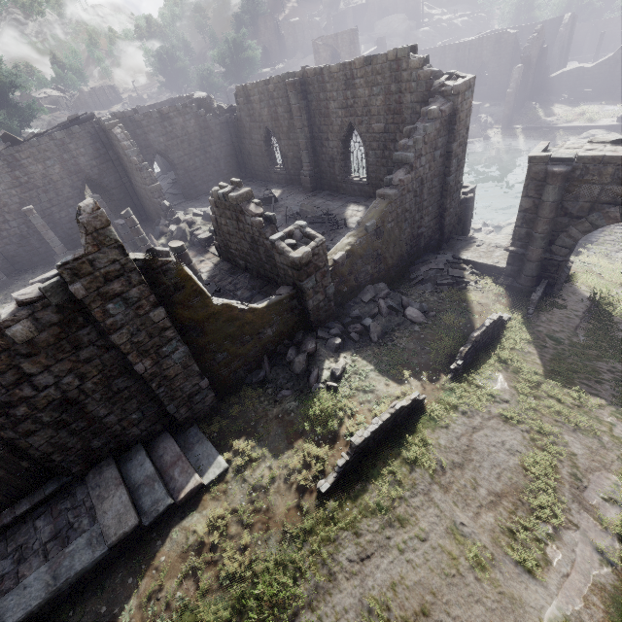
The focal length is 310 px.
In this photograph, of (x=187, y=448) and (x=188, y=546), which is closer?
(x=188, y=546)

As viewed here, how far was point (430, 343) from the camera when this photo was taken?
11594 millimetres

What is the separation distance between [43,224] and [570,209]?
2660 centimetres

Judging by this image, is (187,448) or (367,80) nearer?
(187,448)

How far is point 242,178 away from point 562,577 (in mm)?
30616

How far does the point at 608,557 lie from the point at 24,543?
12776 mm

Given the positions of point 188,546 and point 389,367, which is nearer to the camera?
point 188,546

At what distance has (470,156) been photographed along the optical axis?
115 ft

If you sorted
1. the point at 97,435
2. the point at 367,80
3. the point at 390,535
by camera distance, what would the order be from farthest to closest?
the point at 367,80, the point at 97,435, the point at 390,535

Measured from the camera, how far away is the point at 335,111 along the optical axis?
17.9 m

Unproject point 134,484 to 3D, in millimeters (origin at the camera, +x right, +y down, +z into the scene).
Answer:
(-4688, 4611, 8266)

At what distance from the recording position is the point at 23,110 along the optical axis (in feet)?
112

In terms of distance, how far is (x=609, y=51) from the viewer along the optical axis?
51.8 metres

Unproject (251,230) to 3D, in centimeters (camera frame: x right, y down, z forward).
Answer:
(-236, -316, 1227)

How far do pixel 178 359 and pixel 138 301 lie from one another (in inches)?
80.2

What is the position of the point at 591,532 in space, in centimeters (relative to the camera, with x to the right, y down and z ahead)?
(576, 454, 639)

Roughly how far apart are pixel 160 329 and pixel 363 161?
40.9 m

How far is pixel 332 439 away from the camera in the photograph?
9.01m

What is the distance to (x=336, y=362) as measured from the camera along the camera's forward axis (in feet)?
36.6

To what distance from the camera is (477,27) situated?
69.4 m

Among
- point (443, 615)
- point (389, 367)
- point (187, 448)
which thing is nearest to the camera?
point (443, 615)

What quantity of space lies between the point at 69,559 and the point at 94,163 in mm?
23474

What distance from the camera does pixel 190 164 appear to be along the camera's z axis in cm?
2558
